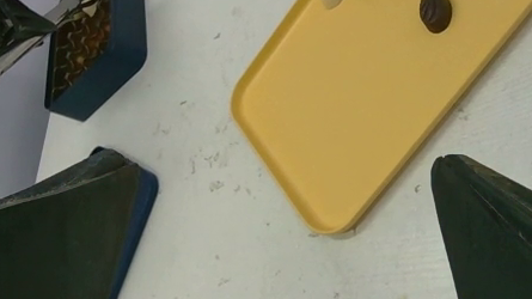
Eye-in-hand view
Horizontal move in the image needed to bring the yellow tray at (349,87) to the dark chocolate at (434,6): right.
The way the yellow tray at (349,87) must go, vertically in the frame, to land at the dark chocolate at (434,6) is up.
